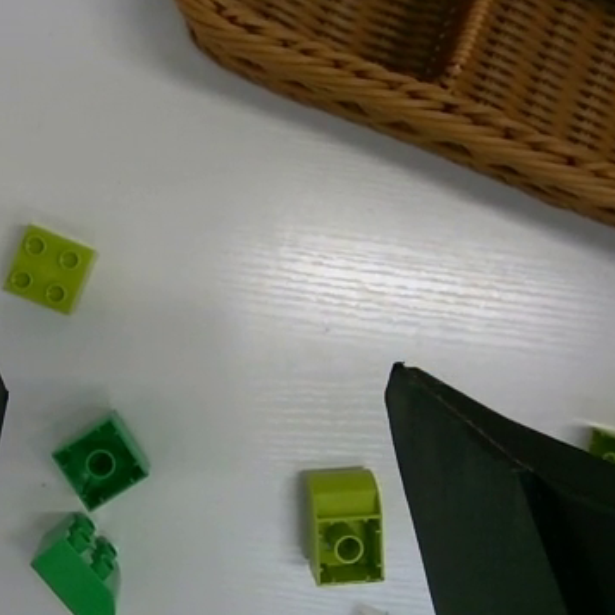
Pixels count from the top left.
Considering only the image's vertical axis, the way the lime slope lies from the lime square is down.
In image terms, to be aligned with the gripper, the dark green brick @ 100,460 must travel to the right.
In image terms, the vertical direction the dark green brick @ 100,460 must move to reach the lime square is up.
